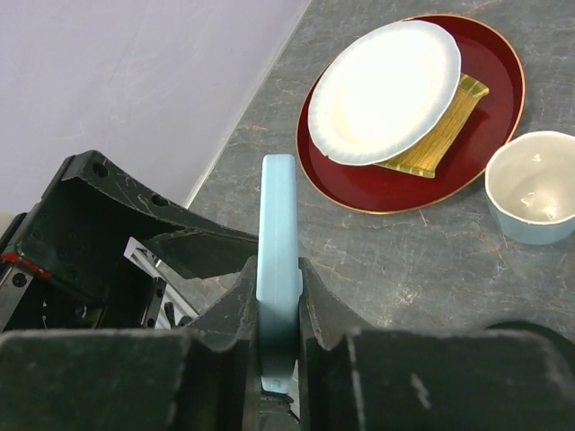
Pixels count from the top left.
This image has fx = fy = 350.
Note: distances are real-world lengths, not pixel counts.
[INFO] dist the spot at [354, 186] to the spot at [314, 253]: 110 mm
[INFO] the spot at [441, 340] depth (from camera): 34 mm
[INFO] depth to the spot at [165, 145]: 664 mm
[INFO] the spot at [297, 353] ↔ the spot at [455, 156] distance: 409 mm
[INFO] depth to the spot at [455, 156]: 433 mm
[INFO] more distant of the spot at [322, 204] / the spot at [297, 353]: The spot at [322, 204]
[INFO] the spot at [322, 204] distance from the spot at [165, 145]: 337 mm
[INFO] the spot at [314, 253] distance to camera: 501 mm
